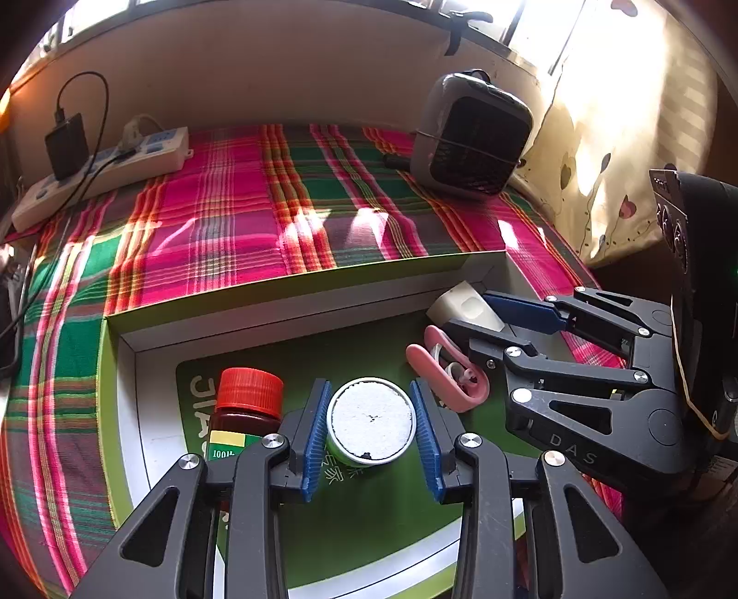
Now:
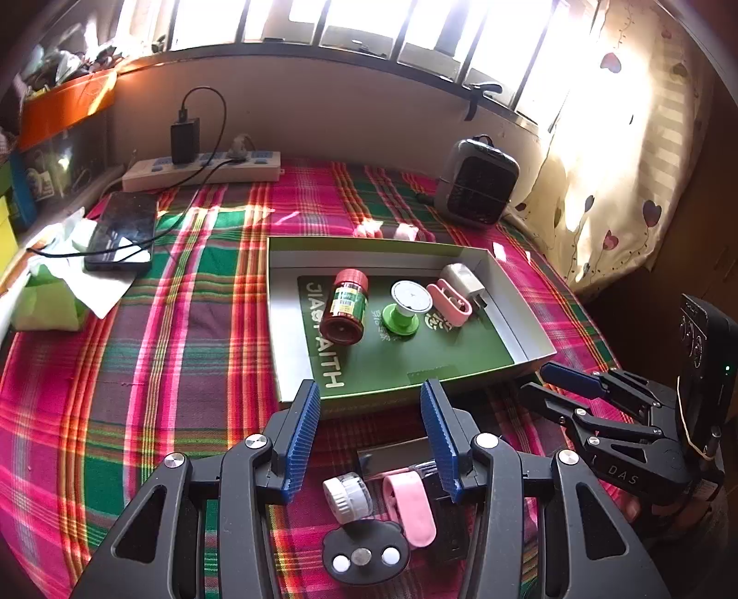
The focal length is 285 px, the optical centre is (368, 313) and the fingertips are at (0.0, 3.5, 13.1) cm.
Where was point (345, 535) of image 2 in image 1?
out of view
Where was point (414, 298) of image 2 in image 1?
[377, 425]
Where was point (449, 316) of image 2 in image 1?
[450, 400]
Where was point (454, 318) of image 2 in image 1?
[457, 403]
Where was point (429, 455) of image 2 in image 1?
out of view
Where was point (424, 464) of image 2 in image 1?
out of view
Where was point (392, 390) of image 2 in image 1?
out of view
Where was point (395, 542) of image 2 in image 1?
out of view
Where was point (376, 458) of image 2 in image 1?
out of view
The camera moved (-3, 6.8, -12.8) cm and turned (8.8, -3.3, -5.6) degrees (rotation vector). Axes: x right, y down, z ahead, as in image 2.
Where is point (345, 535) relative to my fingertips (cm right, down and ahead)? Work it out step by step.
Match in image 1: out of view, so can't triangulate
Estimated depth: about 11.9 cm
Right of the camera: about -1.2 cm
Down from the camera: about 12.0 cm
From the fingertips = (right, down, depth) - fingertips = (-1.2, 12.0, 11.9) - (0.0, 3.5, 13.1) = (-1.2, 8.5, -1.2) cm
Between the fingers? no
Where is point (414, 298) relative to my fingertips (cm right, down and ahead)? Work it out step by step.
Match in image 1: (377, 425)
Lens distortion: small
Corrected for the turn = (377, 425) rotated by (-8.8, 3.3, 5.6) degrees = (381, 481)
Parallax in y = 481 - 298 = 183 px
Pixels from centre = 481 - 313 = 168 px
Depth = (focal length * move down - pixels from centre * move ahead) / parallax = (285 * 6.8 - 168 * (-12.8)) / 183 = (1938 - (-2150.4)) / 183 = 4088.4 / 183 = 22.3 cm
Right of the camera = (x - centre x) * depth / focal length = (414 - 368) * 22.3 / 285 = 3.6 cm
Down from the camera = (y - centre y) * depth / focal length = (298 - 313) * 22.3 / 285 = -1.2 cm
From the fingertips = (right, down, depth) - fingertips = (3.6, -1.2, 22.3) - (0.0, 3.5, 13.1) = (3.6, -4.7, 9.2) cm
Between the fingers? no
